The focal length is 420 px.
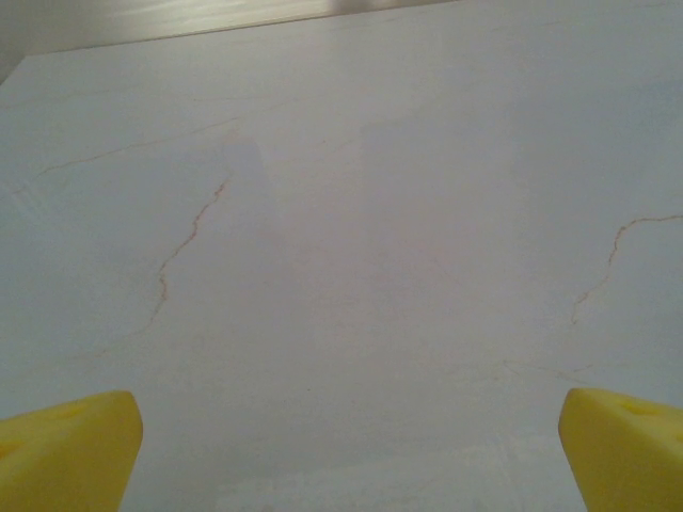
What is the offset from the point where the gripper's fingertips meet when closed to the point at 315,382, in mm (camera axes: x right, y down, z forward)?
(-12, 15, 70)

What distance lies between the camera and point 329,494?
0.454 ft

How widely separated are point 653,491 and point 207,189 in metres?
0.231

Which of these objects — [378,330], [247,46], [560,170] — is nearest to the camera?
[378,330]

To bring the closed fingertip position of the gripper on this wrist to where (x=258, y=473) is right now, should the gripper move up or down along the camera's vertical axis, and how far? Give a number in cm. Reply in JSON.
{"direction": "down", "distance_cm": 4.1}

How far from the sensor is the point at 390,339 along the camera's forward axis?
17.3cm

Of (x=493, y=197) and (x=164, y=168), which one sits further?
(x=164, y=168)

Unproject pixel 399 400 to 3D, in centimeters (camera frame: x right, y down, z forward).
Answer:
(2.2, 5.4, 15.7)

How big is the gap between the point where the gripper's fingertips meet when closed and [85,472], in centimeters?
5.2

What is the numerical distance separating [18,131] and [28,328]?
19.1 centimetres

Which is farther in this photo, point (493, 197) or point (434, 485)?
point (493, 197)

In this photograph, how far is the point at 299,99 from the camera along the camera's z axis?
0.298m

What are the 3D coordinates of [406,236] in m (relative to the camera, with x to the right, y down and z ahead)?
(0.032, -0.009, 0.208)

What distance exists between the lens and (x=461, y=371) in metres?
0.161

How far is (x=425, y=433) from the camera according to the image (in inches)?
5.83

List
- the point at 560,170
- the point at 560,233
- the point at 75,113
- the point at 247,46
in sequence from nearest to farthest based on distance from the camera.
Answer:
the point at 560,233
the point at 560,170
the point at 75,113
the point at 247,46

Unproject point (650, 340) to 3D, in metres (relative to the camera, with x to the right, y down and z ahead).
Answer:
(0.121, 0.033, 0.162)

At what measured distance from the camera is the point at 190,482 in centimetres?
14.4

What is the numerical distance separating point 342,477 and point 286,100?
24.6 centimetres

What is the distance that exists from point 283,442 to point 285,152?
17.1cm

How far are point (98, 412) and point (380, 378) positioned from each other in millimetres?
104

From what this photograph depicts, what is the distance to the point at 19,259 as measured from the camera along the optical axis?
220 mm

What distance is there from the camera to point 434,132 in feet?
0.851

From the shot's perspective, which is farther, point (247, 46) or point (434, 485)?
point (247, 46)

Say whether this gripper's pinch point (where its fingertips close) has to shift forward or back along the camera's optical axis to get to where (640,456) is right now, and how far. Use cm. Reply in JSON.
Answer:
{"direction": "back", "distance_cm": 2.4}

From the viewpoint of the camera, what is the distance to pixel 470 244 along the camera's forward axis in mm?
201

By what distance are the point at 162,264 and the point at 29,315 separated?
64 millimetres
